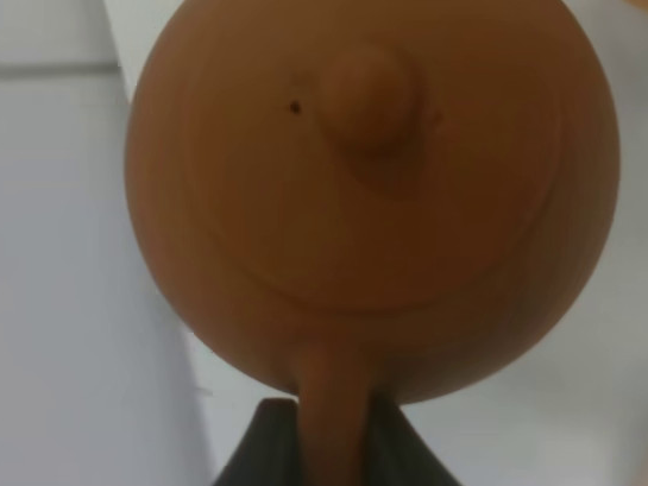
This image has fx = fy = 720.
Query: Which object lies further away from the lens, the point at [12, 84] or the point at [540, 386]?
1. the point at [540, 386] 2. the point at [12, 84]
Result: 2
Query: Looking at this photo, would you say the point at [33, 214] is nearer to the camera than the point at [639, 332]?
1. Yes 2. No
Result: 2
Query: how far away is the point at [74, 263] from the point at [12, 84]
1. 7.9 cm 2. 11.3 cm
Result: 1
